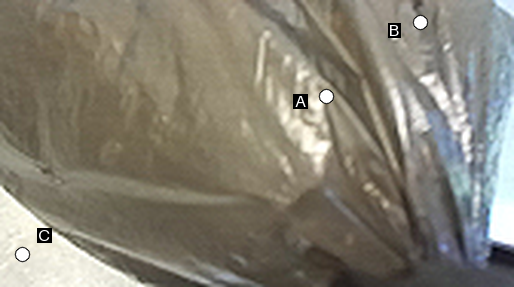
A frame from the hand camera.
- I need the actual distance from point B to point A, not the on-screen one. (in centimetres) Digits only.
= 5.4
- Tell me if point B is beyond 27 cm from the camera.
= no
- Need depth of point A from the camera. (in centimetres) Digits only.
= 11.8
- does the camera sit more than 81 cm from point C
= no
